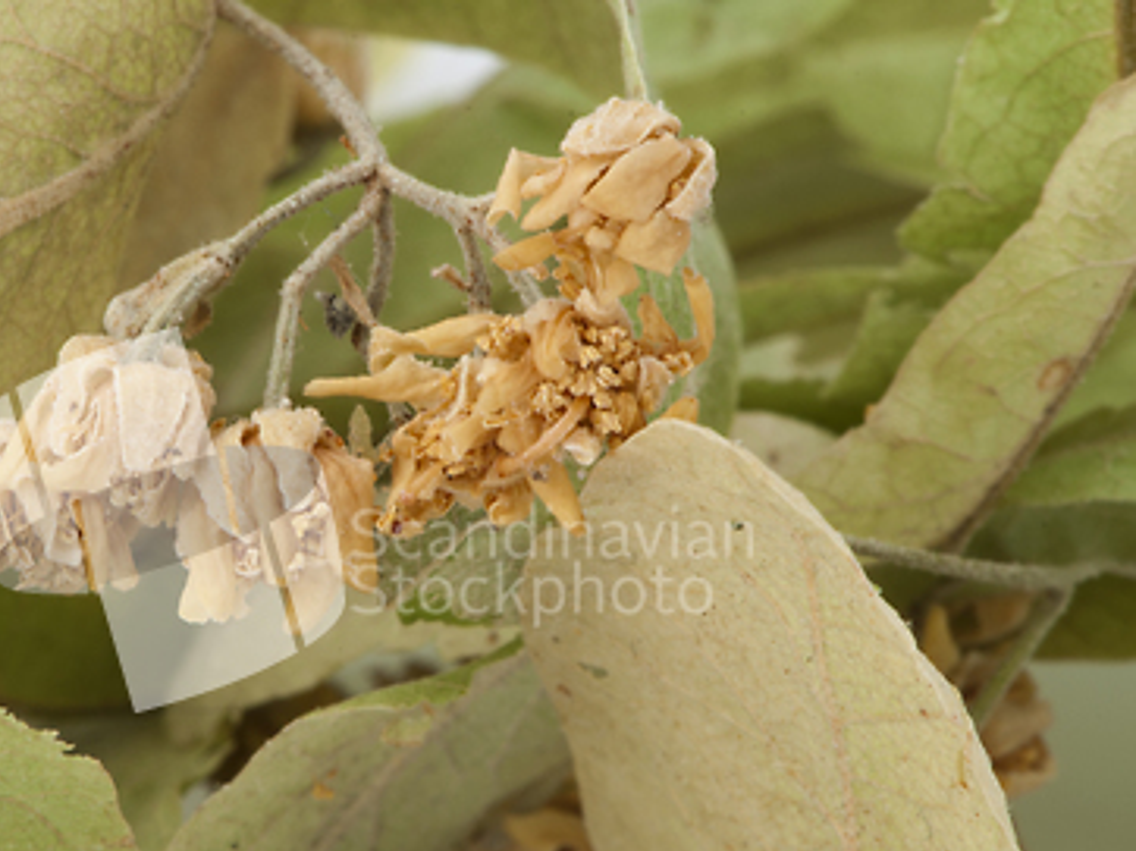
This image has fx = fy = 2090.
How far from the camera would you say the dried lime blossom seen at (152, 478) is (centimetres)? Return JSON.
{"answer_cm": 6.3}
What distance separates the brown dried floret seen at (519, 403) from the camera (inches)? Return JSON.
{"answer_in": 2.5}
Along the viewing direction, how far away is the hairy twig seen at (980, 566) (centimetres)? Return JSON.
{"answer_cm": 7.7}
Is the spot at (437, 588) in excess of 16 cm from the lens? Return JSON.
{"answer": false}
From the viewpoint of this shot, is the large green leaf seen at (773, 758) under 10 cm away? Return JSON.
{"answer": true}
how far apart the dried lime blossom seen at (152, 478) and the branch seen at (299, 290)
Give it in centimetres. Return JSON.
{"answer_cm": 0.8}
